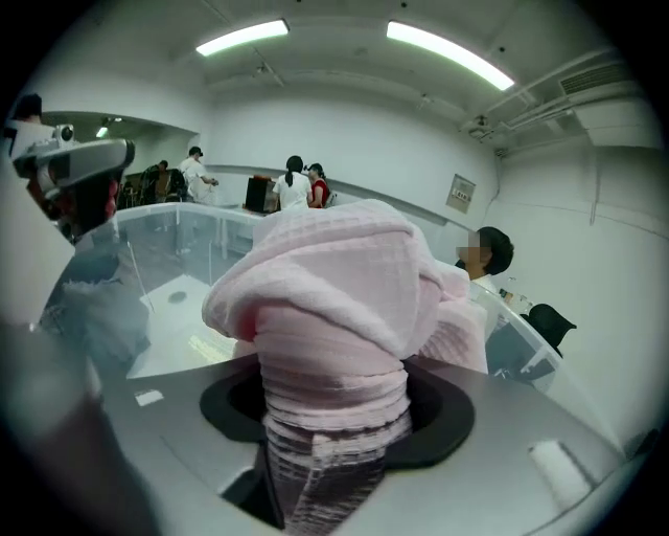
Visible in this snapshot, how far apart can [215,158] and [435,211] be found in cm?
427.5

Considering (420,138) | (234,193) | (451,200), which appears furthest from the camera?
(234,193)

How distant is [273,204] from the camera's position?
7.575 ft

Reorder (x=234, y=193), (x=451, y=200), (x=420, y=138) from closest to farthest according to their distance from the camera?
(x=420, y=138)
(x=451, y=200)
(x=234, y=193)

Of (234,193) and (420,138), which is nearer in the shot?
(420,138)

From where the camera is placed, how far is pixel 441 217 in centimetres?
230.7

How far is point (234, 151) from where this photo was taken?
7.390 feet

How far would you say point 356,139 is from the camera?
200.4cm

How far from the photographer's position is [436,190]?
211.4 centimetres

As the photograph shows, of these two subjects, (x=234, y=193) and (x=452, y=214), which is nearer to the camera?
(x=452, y=214)

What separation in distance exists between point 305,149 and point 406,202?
1856mm

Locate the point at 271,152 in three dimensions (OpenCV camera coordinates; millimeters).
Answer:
(-1102, -2074, 2231)

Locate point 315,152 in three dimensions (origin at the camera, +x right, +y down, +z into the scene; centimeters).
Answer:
(-32.1, -192.8, 216.8)

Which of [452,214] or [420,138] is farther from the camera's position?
[452,214]

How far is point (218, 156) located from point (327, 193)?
2473 millimetres

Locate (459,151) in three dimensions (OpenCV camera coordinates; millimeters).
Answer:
(1993, -1947, 1766)

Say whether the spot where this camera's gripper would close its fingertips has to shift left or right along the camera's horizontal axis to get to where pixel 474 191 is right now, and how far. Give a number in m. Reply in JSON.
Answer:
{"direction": "right", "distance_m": 2.335}

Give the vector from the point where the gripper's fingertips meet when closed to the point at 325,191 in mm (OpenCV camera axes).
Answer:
(-134, -1257, 2073)

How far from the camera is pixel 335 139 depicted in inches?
80.53

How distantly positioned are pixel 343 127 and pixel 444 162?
66.45 inches

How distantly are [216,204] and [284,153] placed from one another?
4.750 ft

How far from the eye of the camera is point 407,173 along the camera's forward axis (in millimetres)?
2104

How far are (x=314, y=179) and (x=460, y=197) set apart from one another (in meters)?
2.394

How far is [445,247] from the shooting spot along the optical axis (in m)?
2.489

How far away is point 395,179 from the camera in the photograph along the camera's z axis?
217.5 cm

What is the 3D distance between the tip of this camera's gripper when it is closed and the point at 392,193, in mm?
2697
